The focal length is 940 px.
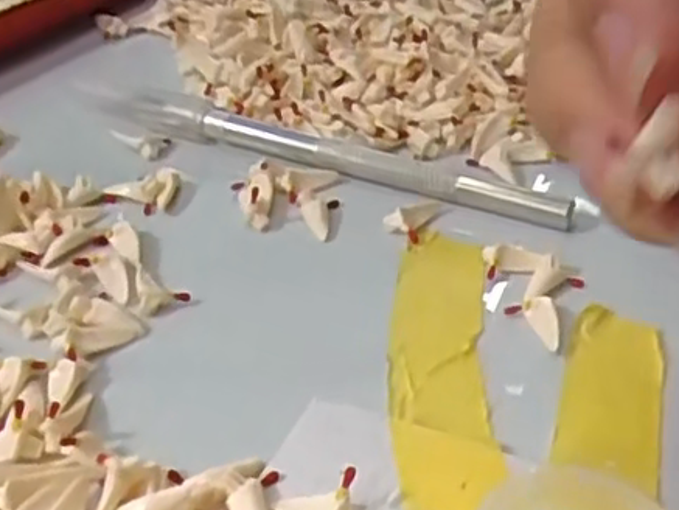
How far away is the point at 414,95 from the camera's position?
28.3 cm

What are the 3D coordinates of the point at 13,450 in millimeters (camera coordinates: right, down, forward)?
(-58, 35, 171)

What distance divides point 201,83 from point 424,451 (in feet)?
0.509

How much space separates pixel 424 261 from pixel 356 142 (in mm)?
48

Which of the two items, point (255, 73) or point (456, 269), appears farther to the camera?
point (255, 73)

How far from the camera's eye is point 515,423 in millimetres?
183

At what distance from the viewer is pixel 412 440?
17.6 centimetres

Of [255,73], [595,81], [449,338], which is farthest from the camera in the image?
[255,73]

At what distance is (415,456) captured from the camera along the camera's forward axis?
17.2cm

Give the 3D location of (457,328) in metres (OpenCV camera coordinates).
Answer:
(0.026, 0.016, 0.205)

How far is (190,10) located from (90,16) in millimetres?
34

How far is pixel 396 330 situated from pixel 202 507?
2.44 inches

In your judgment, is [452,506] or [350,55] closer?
[452,506]

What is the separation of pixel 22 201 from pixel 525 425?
0.132 meters

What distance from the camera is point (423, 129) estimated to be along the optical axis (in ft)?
0.877

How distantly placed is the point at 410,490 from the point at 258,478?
2.7cm

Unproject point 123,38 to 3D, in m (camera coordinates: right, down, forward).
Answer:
(-0.073, -0.073, 0.324)

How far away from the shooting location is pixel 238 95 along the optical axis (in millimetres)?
282

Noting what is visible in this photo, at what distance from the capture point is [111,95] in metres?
0.279

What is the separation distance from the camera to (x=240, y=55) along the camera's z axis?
29.6cm

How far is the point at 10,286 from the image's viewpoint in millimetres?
215

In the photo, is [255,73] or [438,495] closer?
[438,495]

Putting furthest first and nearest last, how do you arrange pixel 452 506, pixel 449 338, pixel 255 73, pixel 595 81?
pixel 255 73 → pixel 449 338 → pixel 452 506 → pixel 595 81
